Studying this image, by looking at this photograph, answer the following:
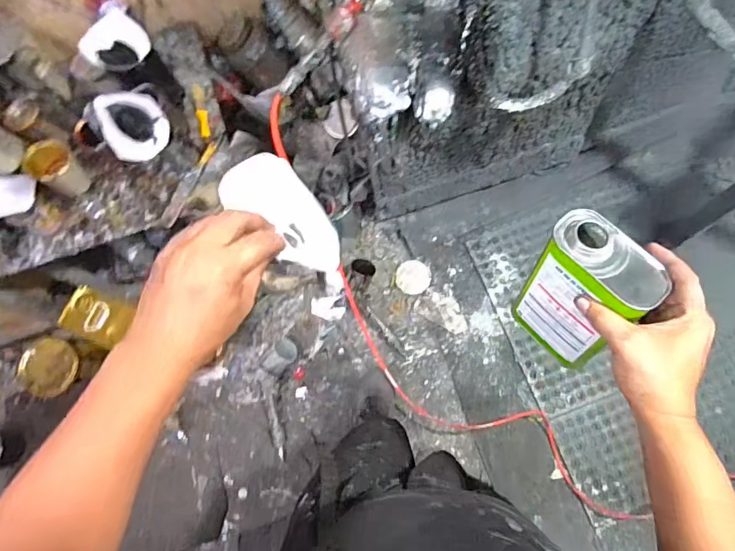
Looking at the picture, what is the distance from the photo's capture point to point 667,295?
39.0 centimetres

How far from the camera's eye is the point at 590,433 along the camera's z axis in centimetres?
129.0

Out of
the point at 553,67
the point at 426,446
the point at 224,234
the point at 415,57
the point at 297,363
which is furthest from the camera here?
the point at 297,363

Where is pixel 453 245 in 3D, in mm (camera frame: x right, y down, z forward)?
(293, -101, 1516)

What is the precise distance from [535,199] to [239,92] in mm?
996

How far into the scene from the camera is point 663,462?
1.212 ft

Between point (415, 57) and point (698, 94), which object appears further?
point (698, 94)

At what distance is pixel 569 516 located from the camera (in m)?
1.226

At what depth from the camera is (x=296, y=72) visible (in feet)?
2.374

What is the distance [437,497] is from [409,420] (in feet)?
3.209

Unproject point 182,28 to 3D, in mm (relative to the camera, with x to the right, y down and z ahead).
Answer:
(-472, -639, 1235)

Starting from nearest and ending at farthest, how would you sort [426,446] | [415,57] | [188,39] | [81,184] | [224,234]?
1. [224,234]
2. [415,57]
3. [81,184]
4. [188,39]
5. [426,446]

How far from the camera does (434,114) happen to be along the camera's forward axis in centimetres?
68.7

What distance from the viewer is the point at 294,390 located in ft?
4.746

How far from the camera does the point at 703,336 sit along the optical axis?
360 mm

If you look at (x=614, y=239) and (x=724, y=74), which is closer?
(x=614, y=239)

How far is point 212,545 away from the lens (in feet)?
4.398

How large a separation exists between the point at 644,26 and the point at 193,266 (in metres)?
1.128

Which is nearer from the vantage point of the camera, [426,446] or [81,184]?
[81,184]

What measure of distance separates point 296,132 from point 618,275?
1.062m

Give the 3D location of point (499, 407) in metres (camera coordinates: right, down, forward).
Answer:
(0.405, 0.402, 1.359)

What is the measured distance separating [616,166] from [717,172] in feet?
1.177

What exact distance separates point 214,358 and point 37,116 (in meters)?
0.794
